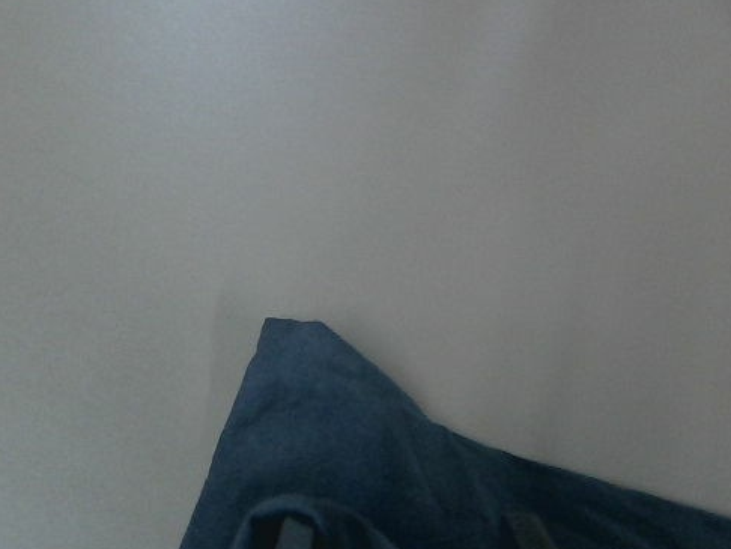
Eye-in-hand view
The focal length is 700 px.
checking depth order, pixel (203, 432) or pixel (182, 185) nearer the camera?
pixel (203, 432)
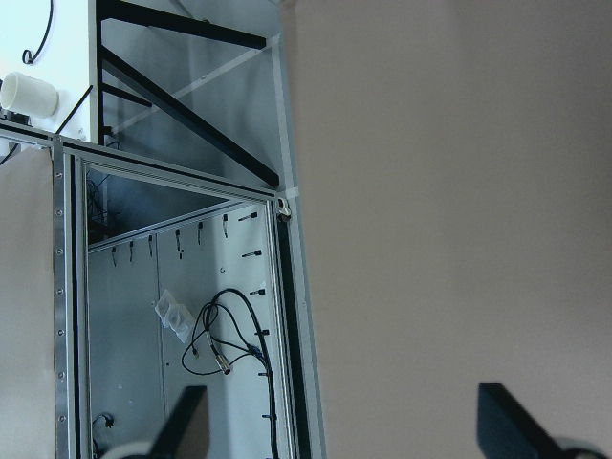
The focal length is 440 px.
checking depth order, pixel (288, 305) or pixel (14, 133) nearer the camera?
pixel (14, 133)
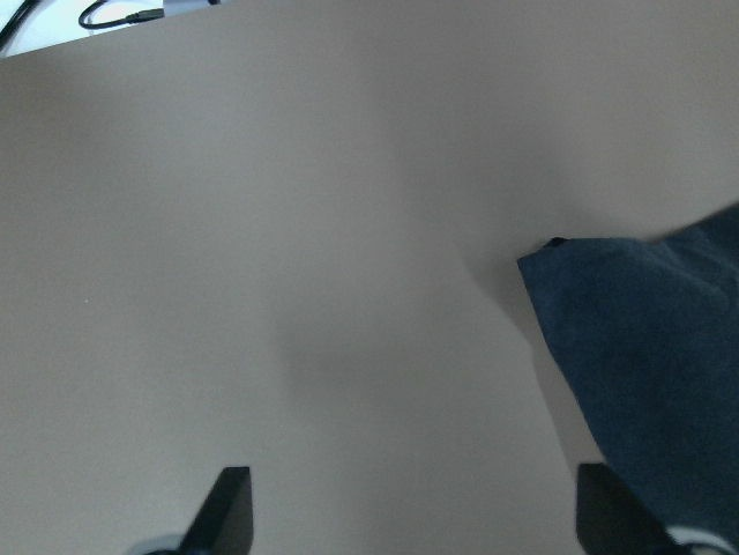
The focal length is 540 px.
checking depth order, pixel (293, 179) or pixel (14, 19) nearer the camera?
pixel (293, 179)
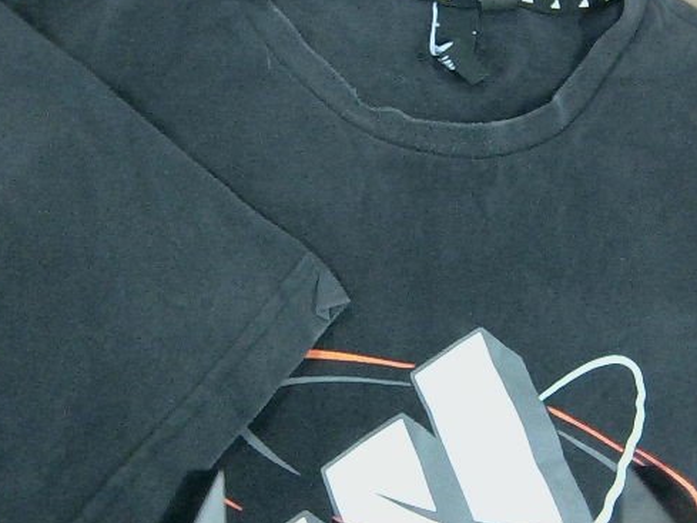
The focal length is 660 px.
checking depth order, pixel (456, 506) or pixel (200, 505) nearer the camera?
pixel (200, 505)
